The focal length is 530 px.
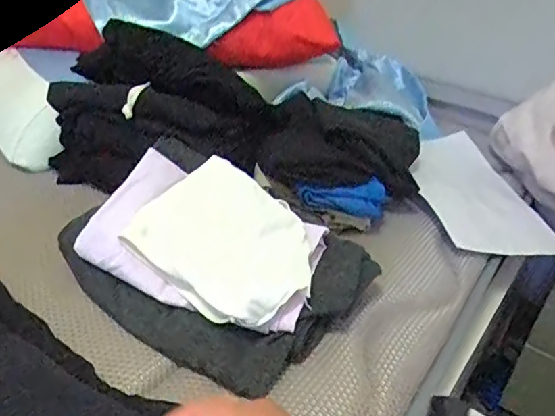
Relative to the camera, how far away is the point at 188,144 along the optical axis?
1.929 feet

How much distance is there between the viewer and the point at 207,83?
2.159 feet

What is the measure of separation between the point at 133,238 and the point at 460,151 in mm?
484

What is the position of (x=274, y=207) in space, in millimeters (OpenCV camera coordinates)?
(-3, 0, 519)

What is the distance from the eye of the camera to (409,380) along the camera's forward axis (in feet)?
1.633

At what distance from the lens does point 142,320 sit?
488 millimetres

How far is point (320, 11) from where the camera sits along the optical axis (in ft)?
2.636

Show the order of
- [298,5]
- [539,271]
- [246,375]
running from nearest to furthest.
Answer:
[246,375] < [539,271] < [298,5]

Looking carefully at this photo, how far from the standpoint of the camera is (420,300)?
0.582m

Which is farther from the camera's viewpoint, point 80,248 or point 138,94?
point 138,94

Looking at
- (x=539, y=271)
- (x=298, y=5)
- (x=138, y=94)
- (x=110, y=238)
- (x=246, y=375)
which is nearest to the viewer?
(x=246, y=375)

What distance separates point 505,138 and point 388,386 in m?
0.449

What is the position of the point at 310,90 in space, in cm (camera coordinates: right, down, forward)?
(5.1, -18.1, 81.9)

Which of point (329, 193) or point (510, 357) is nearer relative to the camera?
point (329, 193)

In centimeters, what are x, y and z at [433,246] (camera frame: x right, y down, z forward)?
(19.0, 4.6, 64.5)

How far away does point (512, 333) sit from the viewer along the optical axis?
82.5 centimetres

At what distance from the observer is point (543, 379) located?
2.753 ft

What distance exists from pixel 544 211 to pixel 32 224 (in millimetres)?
691

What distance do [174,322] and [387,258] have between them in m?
0.261

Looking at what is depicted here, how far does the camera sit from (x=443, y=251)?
645 mm

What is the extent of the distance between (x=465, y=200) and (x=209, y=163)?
39.6cm

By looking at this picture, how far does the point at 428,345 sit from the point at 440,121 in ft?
1.596

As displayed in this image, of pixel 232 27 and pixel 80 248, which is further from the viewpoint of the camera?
pixel 232 27
